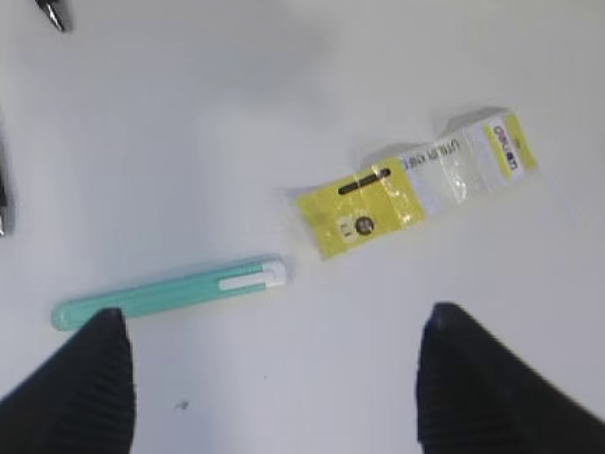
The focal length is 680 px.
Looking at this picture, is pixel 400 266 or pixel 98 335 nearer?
pixel 98 335

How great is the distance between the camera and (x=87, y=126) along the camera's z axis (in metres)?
0.379

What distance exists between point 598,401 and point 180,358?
0.768ft

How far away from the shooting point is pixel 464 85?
1.301 feet

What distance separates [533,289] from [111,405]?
0.333m

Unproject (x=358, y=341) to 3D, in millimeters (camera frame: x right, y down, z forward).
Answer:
(31, 64, 389)

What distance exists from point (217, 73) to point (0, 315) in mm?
179

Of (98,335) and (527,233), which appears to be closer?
(98,335)

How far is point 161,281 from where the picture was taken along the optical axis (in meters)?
0.379

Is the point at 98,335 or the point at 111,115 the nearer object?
the point at 98,335

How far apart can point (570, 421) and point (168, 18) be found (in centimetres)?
34.9

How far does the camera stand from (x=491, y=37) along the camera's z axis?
15.68 inches

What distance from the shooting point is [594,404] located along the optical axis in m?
0.400

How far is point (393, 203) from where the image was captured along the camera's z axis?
0.378m

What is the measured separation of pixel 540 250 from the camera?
398mm

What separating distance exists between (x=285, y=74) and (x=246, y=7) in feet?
0.148

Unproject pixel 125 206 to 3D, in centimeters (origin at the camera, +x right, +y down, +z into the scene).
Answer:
(-9.9, -1.2, 38.0)

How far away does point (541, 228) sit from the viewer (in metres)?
0.399

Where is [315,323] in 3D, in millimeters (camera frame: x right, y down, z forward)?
(7, 54, 388)

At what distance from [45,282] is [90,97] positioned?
10.6cm

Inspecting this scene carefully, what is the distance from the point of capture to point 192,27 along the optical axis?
1.263ft
